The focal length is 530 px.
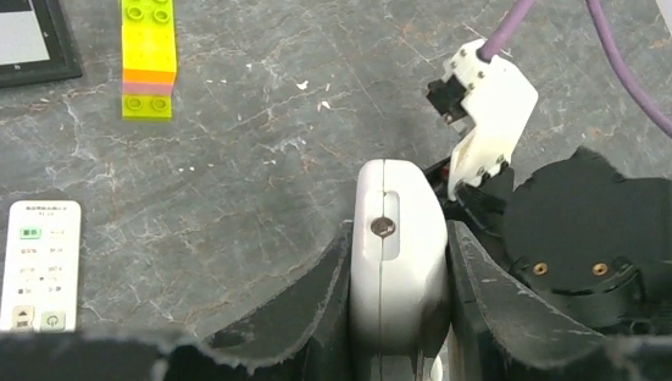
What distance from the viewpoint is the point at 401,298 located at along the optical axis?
0.104 meters

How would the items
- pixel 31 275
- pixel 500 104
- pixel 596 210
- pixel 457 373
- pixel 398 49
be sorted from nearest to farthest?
pixel 457 373 < pixel 596 210 < pixel 500 104 < pixel 31 275 < pixel 398 49

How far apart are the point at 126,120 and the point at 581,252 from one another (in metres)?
0.321

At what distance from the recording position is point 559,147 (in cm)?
54.7

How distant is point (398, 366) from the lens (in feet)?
0.352

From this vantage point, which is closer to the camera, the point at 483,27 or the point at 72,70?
the point at 72,70

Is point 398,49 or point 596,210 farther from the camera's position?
point 398,49

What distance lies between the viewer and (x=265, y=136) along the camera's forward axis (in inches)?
16.82

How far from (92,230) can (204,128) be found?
4.05 inches

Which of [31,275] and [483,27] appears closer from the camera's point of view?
[31,275]

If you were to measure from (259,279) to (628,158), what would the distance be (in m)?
0.459

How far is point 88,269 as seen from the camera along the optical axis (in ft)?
1.174

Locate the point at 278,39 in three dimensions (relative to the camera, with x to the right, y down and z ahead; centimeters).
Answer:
(-4.7, -12.9, 45.7)

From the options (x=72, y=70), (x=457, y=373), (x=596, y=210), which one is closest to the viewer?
(x=457, y=373)

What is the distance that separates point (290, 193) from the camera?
0.421 m

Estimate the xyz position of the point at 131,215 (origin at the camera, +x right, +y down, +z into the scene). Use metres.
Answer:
(-0.135, 0.016, 0.376)

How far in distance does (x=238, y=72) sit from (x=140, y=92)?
3.12 inches

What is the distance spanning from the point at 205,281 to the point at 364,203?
0.287 m

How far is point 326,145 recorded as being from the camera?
1.457ft

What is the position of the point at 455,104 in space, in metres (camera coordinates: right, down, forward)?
(0.062, -0.045, 0.267)

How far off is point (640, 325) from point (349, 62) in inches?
13.22

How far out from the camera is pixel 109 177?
1.239 feet

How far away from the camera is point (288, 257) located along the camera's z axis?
40.5 centimetres
